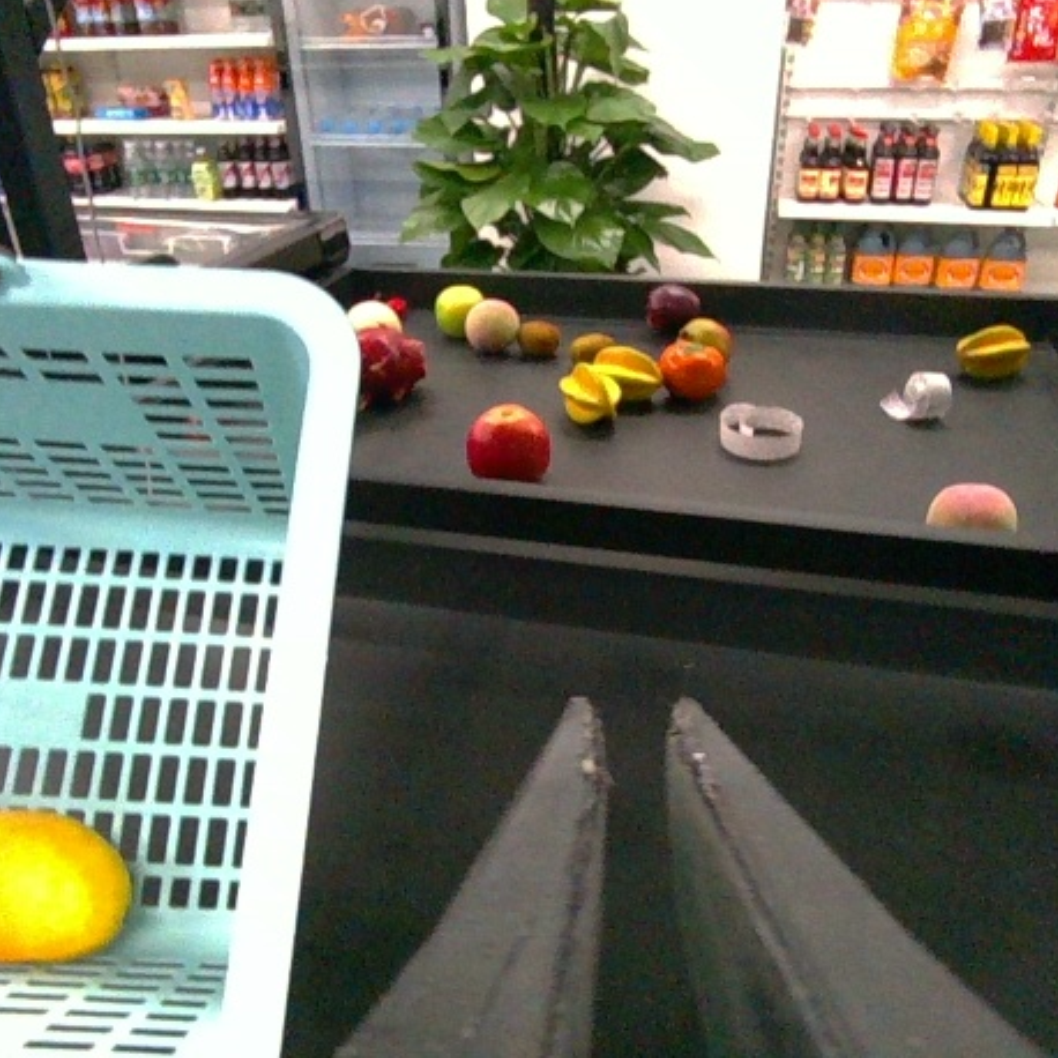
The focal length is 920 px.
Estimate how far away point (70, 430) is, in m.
0.40
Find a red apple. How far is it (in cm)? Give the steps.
Pixel: (507, 444)
Endpoints: (467, 442), (550, 442)
Apparent span = 550 − 467 = 83 px
Actual span ≈ 9.0 cm
Depth = focal length × actual span / apparent span = 920 × 9.0 / 83 = 99.8 cm
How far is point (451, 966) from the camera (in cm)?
6.3
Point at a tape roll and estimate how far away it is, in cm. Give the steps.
Pixel: (763, 430)
Endpoints: (719, 433), (802, 433)
Apparent span = 802 − 719 = 83 px
Actual span ≈ 9.5 cm
Depth = focal length × actual span / apparent span = 920 × 9.5 / 83 = 105.3 cm
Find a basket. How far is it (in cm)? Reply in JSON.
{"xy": [75, 527], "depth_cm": 50.1}
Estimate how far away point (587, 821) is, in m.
0.08
